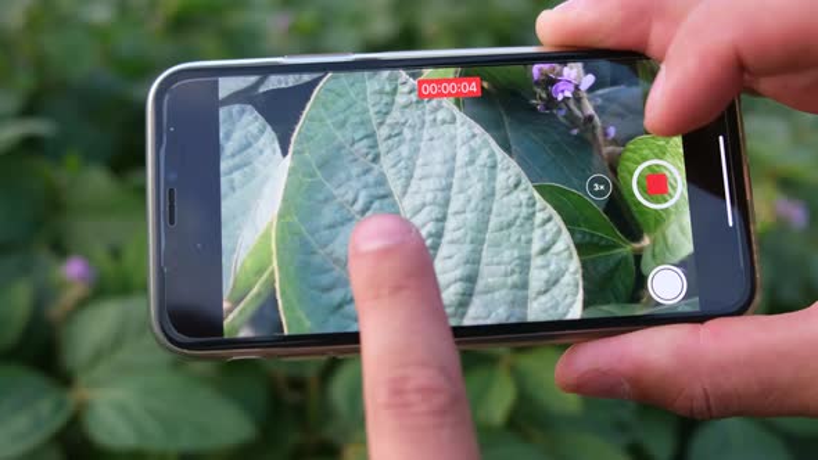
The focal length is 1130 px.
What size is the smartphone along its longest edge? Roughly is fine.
I'd put the smartphone at 14 cm.

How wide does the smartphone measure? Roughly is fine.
Best guess: 7 cm.

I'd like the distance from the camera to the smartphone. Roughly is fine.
Its depth is about 28 cm.

